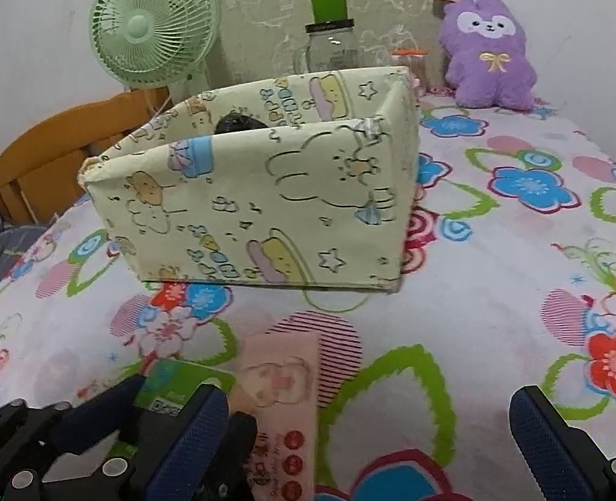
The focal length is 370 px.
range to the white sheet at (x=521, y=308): 16.9 centimeters
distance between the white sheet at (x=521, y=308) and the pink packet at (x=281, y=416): 13.3 centimeters
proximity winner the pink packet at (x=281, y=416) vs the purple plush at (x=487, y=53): the pink packet
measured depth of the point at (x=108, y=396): 13.3 centimeters
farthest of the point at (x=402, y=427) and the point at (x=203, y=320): the point at (x=203, y=320)
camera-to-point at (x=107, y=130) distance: 75.3 centimeters
